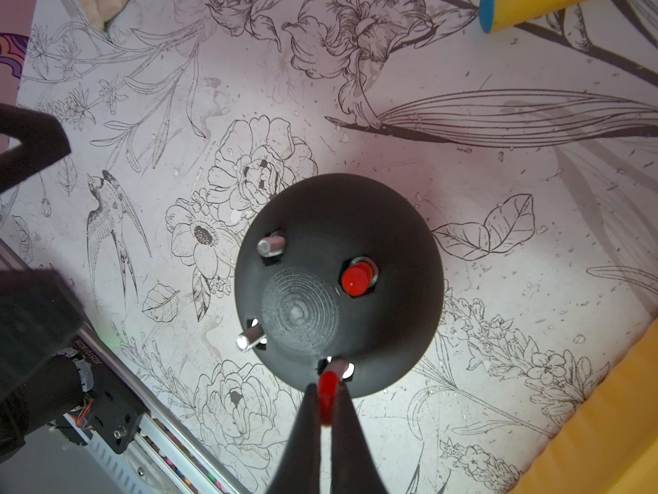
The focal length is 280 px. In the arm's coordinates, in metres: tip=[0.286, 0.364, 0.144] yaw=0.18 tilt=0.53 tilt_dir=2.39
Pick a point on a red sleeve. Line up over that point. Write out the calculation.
Red sleeve: pixel (327, 395)
Where the gripper would land: (339, 376)
Gap right in the image ≈ 0.002 m
Gap up in the image ≈ 0.003 m
Image right, in the arm's axes = (cos(yaw), sin(yaw)) = (cos(0.18), sin(0.18)) = (0.984, 0.179)
Image up, in the arm's axes = (-sin(yaw), cos(yaw)) = (-0.179, 0.984)
Move = gap right · image right + gap up · image up = 0.002 · (0.984, 0.179) + 0.003 · (-0.179, 0.984) = (0.001, 0.003) m
Goal = tip + move = (0.286, 0.364) + (0.001, 0.003) = (0.287, 0.367) m
Length of the move = √(0.001² + 0.003²) = 0.003 m
Lined up before the move (within 0.02 m)? 0.003 < 0.02, so yes
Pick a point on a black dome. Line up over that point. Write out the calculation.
Black dome: pixel (385, 213)
Where the gripper would land: (339, 376)
Gap right in the image ≈ 0.014 m
Gap up in the image ≈ 0.060 m
Image right, in the arm's axes = (cos(yaw), sin(yaw)) = (cos(0.18), sin(0.18)) = (0.984, 0.179)
Image up, in the arm's axes = (-sin(yaw), cos(yaw)) = (-0.179, 0.984)
Move = gap right · image right + gap up · image up = 0.014 · (0.984, 0.179) + 0.060 · (-0.179, 0.984) = (0.003, 0.062) m
Goal = tip + move = (0.286, 0.364) + (0.003, 0.062) = (0.289, 0.426) m
Length of the move = √(0.003² + 0.062²) = 0.062 m
Lined up before the move (within 0.02 m)? 0.062 ≥ 0.02, so no
